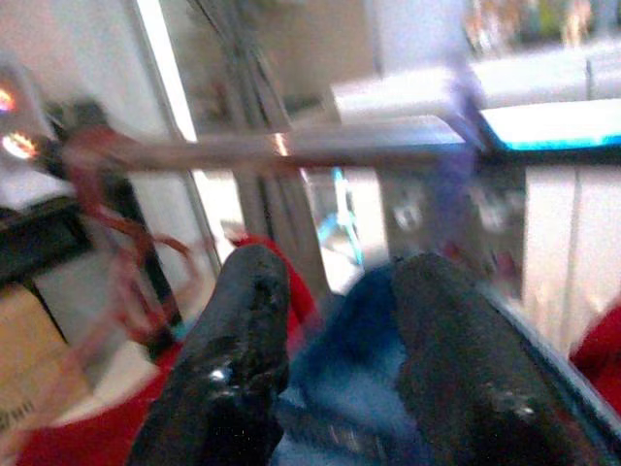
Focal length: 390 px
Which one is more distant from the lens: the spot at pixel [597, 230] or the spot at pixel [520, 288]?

the spot at pixel [520, 288]

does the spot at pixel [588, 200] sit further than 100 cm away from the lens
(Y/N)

N

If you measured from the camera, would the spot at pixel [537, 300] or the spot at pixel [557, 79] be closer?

the spot at pixel [557, 79]

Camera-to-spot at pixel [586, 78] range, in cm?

about 49.0 cm

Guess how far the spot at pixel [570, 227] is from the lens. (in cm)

about 57.6 cm

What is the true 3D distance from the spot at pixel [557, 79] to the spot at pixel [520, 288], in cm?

about 35.7 cm

